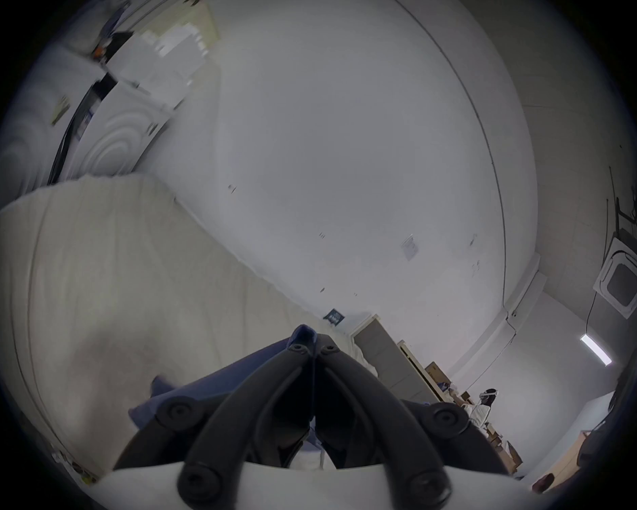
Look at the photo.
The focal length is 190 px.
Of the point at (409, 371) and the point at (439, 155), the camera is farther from the point at (439, 155).
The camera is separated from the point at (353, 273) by 1.51 meters.
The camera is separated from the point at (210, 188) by 1.01 meters.
